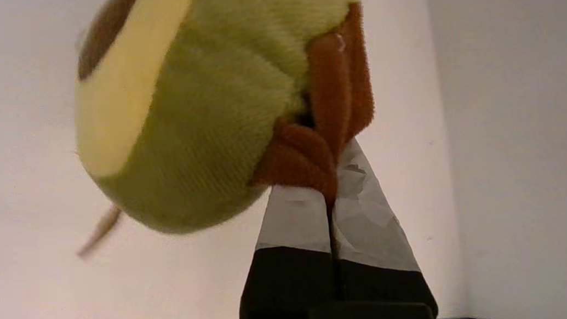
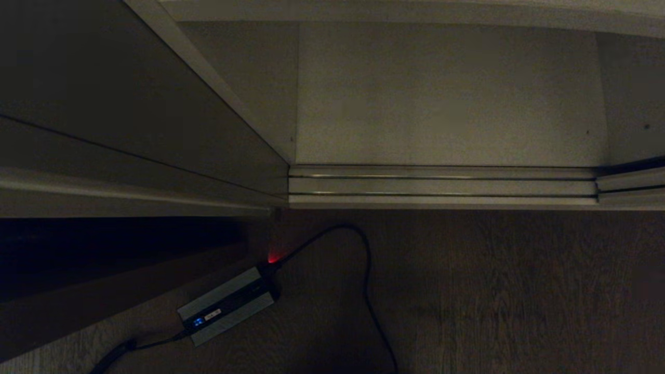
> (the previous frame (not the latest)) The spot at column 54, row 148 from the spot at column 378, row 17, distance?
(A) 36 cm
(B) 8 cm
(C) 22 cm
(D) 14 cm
(A) 36 cm
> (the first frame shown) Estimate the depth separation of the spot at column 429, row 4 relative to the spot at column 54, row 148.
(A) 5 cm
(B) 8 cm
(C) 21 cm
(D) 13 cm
(C) 21 cm
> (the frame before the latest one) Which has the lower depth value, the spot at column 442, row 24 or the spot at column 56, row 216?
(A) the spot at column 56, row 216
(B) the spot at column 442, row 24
(A) the spot at column 56, row 216
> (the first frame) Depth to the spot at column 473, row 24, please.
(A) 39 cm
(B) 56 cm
(A) 39 cm
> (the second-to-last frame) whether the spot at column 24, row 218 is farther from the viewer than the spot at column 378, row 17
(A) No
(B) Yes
(A) No
